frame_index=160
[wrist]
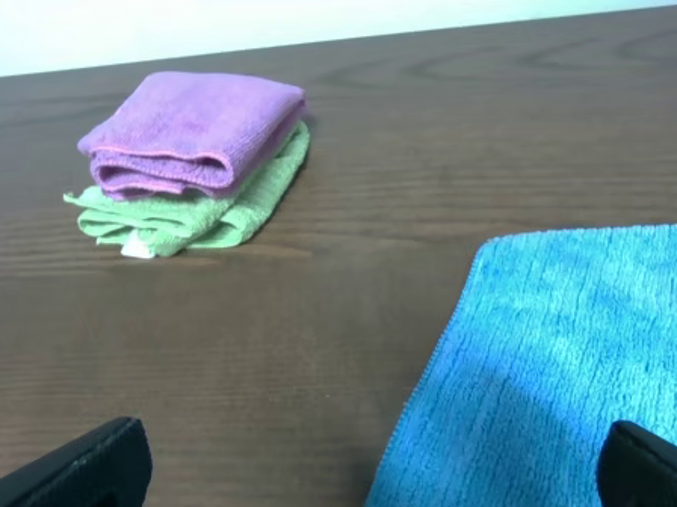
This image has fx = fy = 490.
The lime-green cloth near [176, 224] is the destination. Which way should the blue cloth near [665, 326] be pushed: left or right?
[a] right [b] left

[b] left

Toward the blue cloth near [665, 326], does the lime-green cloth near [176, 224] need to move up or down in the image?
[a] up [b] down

[b] down

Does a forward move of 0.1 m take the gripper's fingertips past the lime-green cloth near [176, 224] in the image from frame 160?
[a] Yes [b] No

[b] No

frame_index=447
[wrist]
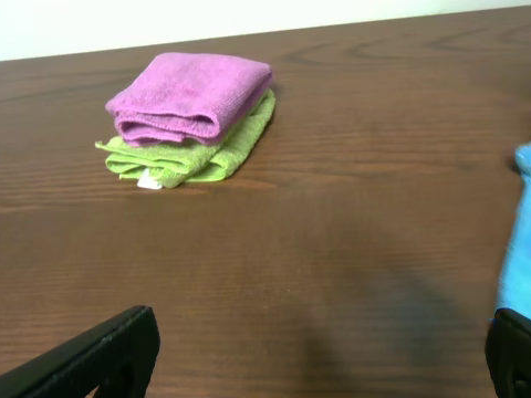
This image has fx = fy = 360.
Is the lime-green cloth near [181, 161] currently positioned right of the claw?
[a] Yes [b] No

[b] No

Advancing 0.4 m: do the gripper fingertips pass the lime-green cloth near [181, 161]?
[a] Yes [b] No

[a] Yes

